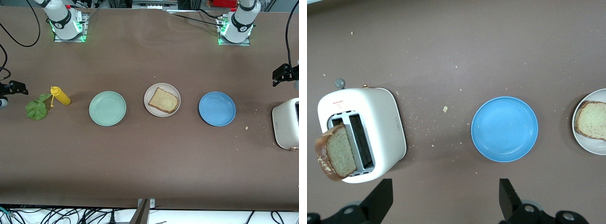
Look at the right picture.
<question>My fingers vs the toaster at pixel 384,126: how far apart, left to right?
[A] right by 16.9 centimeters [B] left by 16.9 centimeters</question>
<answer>B</answer>
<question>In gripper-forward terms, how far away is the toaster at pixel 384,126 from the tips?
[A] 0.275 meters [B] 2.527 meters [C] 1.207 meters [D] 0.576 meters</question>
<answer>A</answer>
